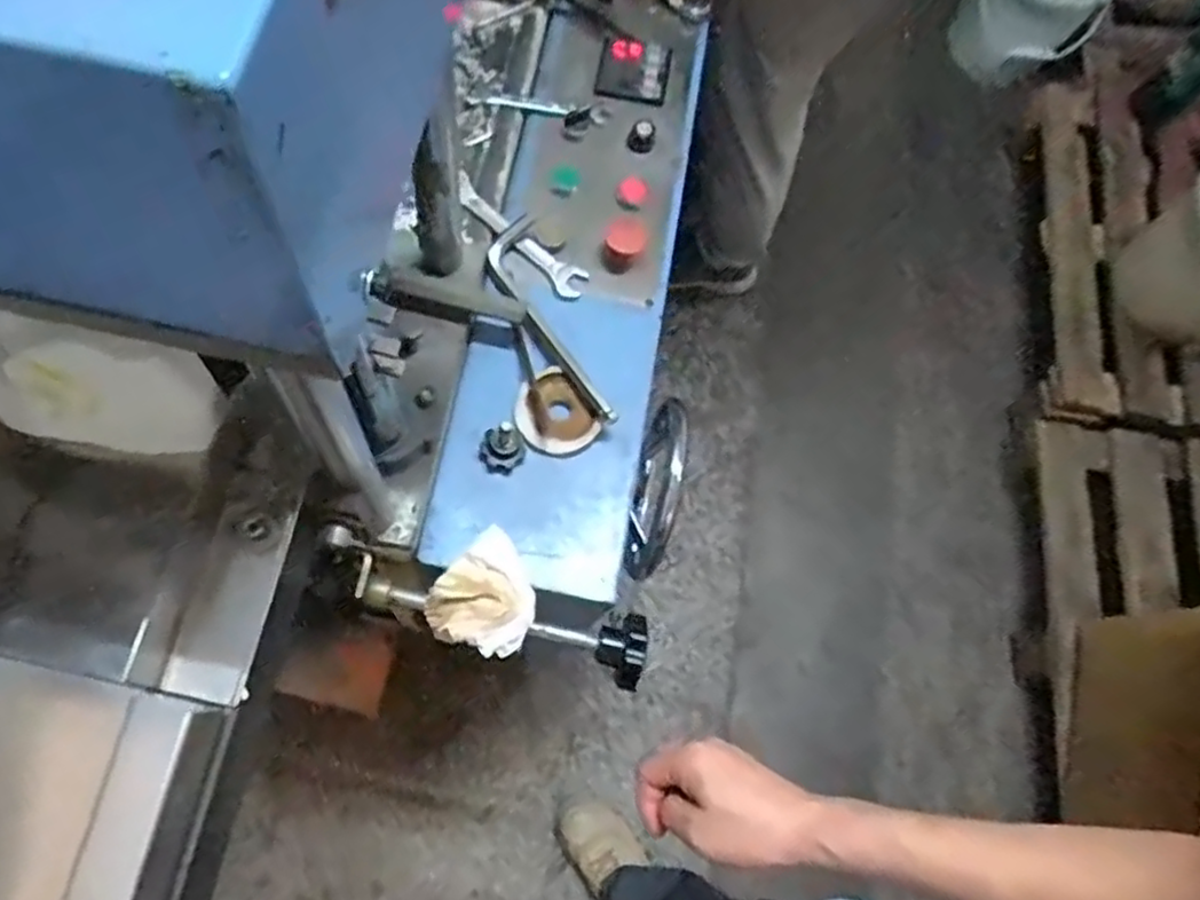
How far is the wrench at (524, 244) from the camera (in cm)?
70.9
